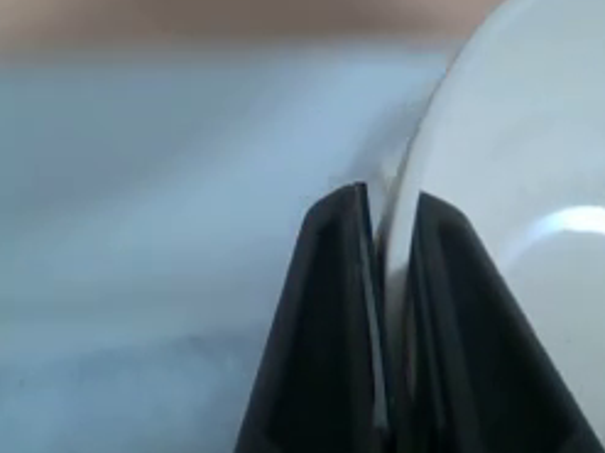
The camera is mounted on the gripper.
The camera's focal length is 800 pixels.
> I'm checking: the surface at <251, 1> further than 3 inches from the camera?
yes
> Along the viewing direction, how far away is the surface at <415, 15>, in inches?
7.7
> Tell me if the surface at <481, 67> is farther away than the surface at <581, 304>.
no
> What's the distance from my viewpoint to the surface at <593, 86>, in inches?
6.0
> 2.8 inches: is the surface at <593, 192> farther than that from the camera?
yes
